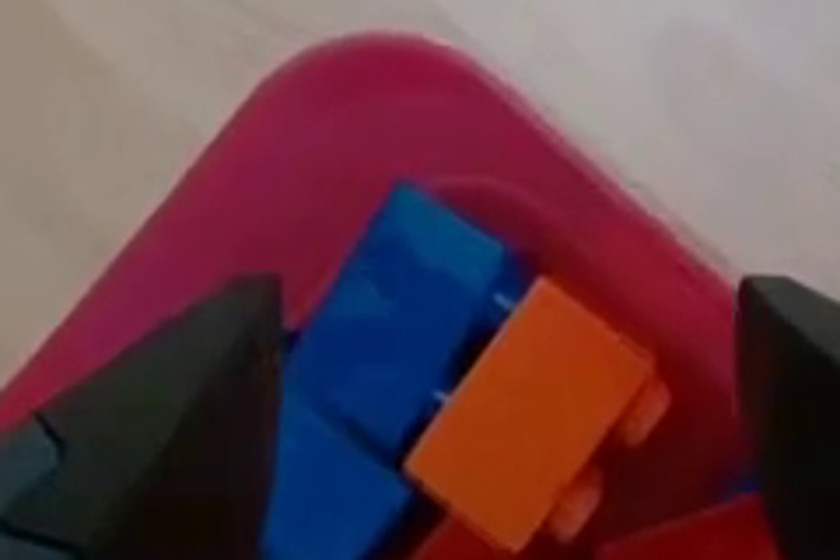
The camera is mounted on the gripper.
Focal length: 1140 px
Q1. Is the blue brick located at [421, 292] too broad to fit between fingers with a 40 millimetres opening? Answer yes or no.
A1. No.

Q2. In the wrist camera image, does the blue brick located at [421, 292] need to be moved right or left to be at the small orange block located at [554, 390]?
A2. Right.

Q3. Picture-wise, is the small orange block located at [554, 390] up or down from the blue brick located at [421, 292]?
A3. Down.

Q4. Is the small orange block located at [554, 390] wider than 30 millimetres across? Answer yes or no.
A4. No.

